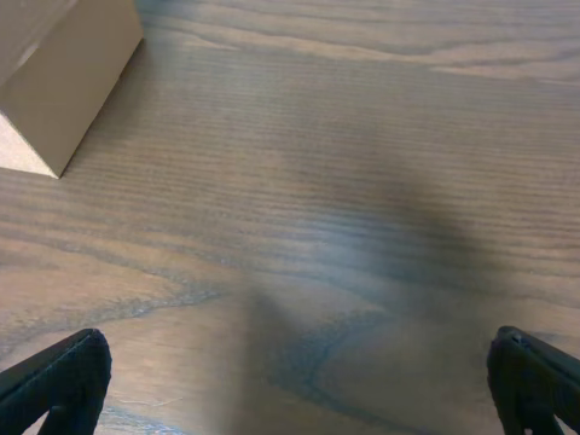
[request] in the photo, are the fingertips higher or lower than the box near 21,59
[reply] Lower.
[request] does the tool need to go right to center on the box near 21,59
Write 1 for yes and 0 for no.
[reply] 0
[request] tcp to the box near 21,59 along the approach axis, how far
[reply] 12.0 cm.
